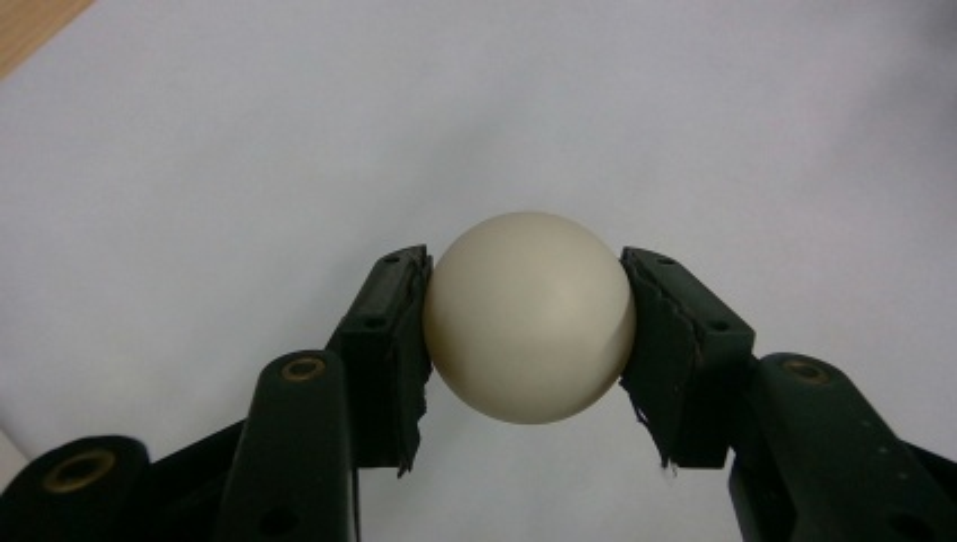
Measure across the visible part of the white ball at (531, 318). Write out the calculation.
True size ~ 3.3 cm
Edge pixels: (425, 318), (633, 318)
Size in pixels = 633 - 425 = 208 px
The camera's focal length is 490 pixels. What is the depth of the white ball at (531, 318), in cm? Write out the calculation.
Depth = focal length * true size / size in pixels = 490 * 3.3 / 208 = 7.8 cm
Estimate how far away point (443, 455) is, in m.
0.198
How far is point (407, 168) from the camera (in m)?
0.229
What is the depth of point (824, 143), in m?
0.231
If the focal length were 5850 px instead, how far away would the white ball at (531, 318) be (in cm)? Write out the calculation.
Depth = focal length * true size / size in pixels = 5850 * 3.3 / 208 = 92.8 cm
